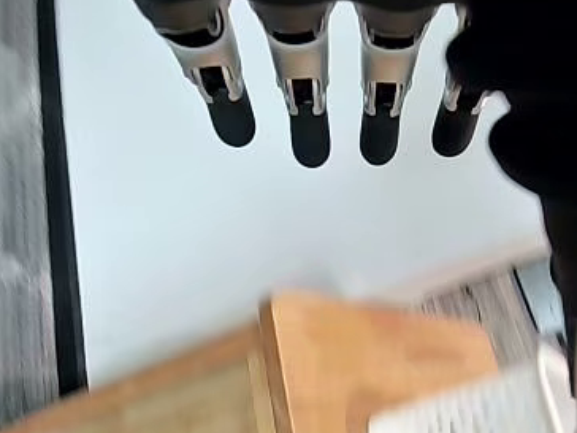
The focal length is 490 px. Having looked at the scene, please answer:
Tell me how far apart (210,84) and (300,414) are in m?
0.22

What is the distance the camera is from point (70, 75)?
1.01m

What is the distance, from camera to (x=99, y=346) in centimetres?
73.2

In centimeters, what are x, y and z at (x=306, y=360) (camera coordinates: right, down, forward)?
(1.2, 9.6, 32.5)

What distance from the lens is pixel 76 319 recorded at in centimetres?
78.3

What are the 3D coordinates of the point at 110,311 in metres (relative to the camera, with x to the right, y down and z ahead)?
(-0.242, 0.135, 0.742)

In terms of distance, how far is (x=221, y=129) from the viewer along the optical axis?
0.18 meters

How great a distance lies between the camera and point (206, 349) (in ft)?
1.21

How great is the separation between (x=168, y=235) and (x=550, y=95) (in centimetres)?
70.7

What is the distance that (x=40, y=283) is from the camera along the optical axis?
2.576ft

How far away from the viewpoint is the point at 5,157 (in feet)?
2.81

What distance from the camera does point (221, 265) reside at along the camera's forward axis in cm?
66.6

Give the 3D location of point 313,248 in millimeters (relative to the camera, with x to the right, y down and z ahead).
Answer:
(31, 40, 622)

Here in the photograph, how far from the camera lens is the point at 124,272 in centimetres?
75.4

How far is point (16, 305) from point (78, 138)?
31.2 cm

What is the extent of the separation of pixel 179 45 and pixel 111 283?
26.61 inches

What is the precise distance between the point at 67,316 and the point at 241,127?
0.69 metres
